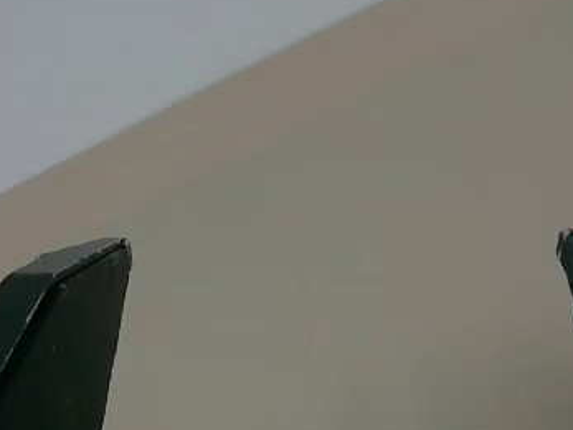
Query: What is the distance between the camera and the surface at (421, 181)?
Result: 13.7 inches
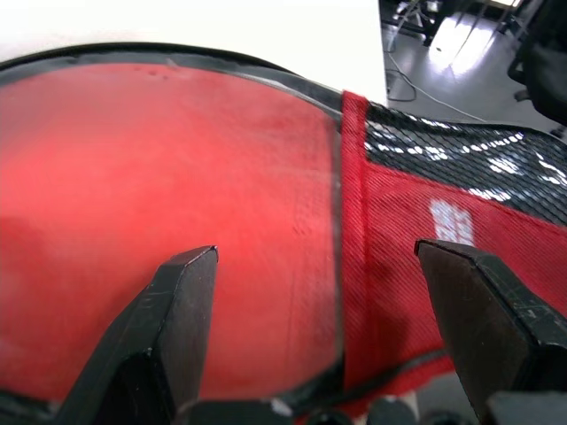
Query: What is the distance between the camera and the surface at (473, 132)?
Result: 6.3 inches
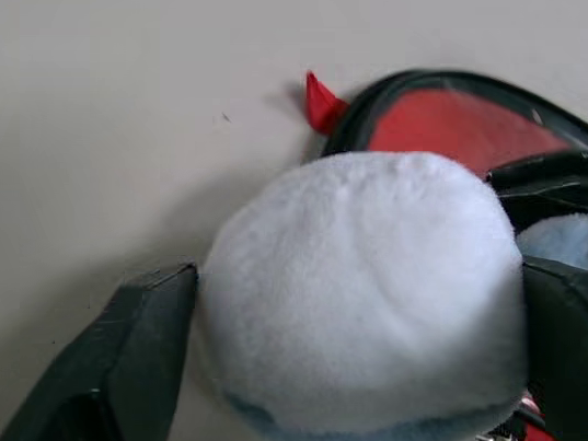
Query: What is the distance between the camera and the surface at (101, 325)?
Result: 2.7 inches
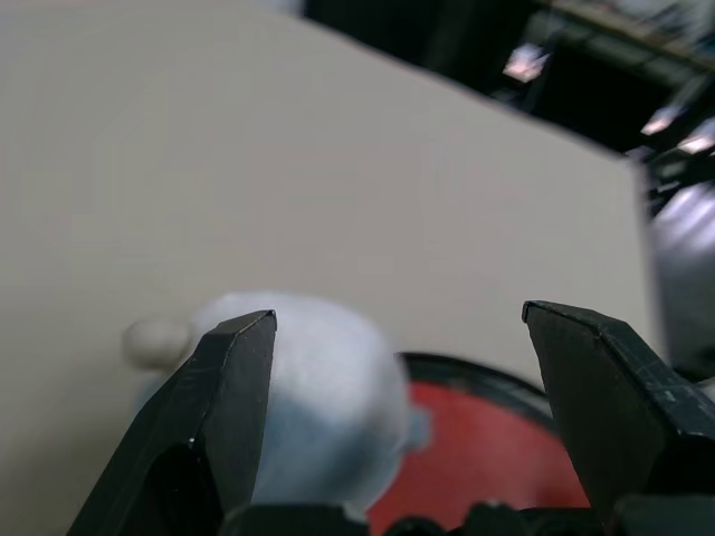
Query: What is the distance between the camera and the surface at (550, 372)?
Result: 3.7 inches
